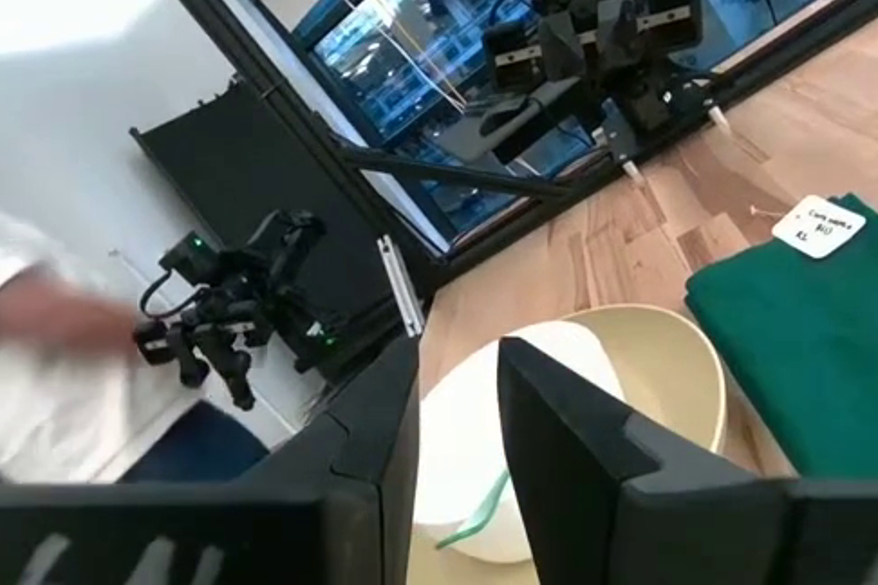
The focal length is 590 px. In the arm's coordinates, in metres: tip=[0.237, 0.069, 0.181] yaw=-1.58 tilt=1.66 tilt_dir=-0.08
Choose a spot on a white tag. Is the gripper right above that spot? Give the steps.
White tag: at (821, 224)
Where the gripper would land: below the picture
Error right in the picture ≈ 0.189 m
Error up in the picture ≈ 0.274 m
Picture right, in the arm's axes = (cos(yaw), sin(yaw)) = (cos(-1.58), sin(-1.58)) = (-0.009, -1.000)
Picture up, in the arm's axes = (-sin(yaw), cos(yaw)) = (1.000, -0.009)
Move = error right × picture right + error up × picture up = 0.189 × (-0.009, -1.000) + 0.274 × (1.000, -0.009) = (0.272, -0.191) m
Target = tip + move = (0.237, 0.069) + (0.272, -0.191) = (0.509, -0.122) m
Distance to move = √(0.272² + (-0.191)²) = 0.332 m
Lined up (within 0.02 m)? 0.332 ≥ 0.02, so no
